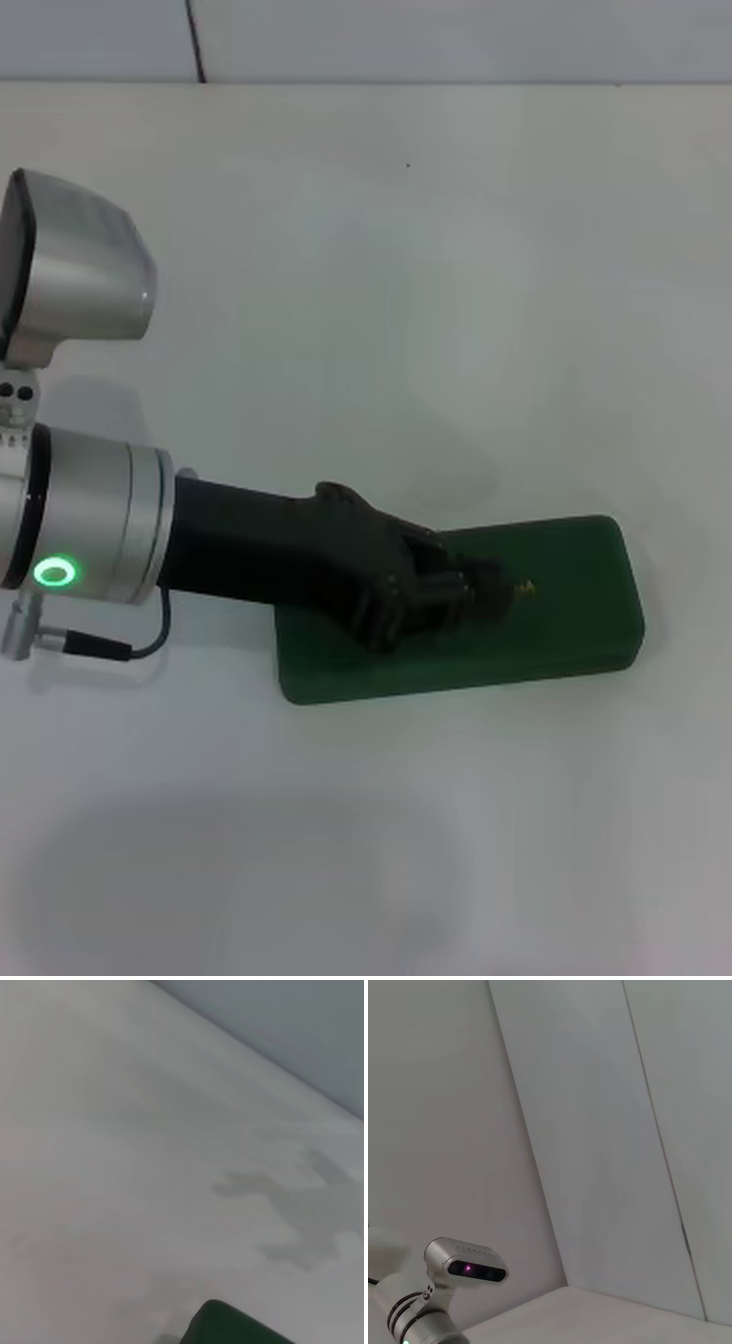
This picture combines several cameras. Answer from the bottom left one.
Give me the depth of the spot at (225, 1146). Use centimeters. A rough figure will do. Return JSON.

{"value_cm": 47}

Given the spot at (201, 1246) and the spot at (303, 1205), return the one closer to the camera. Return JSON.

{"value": "spot at (201, 1246)"}

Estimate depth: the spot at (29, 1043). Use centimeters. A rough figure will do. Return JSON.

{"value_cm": 44}

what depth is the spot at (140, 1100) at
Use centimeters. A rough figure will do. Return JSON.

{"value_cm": 46}

